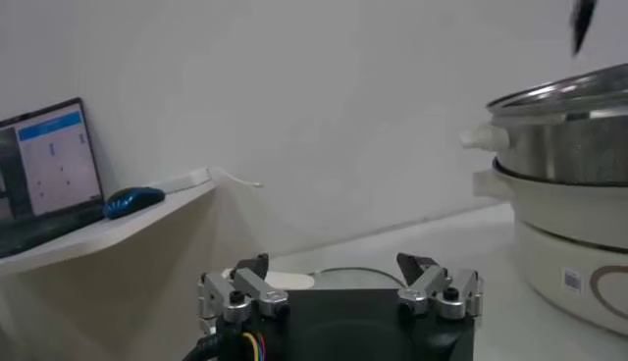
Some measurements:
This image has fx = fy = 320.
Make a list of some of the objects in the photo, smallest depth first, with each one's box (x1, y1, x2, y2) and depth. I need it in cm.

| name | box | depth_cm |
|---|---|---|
| white plastic object | [494, 171, 628, 249] | 26.6 |
| white electric steamer pot | [461, 65, 628, 335] | 27.4 |
| white plastic object | [514, 222, 628, 335] | 28.4 |
| white plastic object | [459, 124, 510, 152] | 33.8 |
| white plastic object | [473, 169, 511, 200] | 37.8 |
| white plastic object | [222, 269, 315, 289] | 44.2 |
| blue computer mouse | [103, 187, 165, 219] | 48.8 |
| white plastic object | [149, 167, 212, 194] | 63.8 |
| black laptop | [0, 98, 104, 257] | 70.6 |

